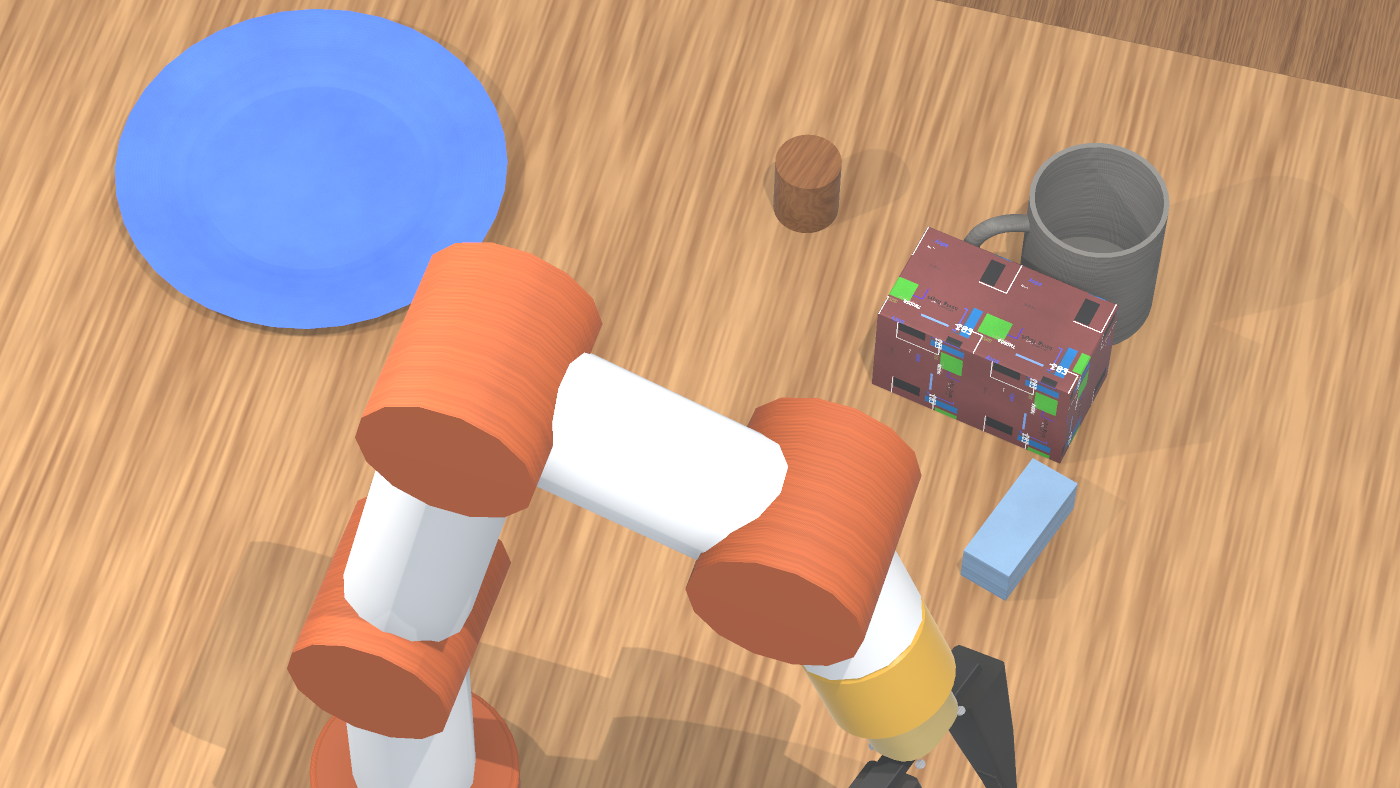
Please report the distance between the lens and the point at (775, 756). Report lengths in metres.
2.33

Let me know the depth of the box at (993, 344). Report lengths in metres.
2.38

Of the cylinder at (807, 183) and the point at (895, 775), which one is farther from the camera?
cylinder at (807, 183)

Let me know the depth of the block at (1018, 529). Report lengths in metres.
2.37

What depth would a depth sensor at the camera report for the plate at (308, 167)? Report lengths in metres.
2.53

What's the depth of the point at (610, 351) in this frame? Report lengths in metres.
2.47

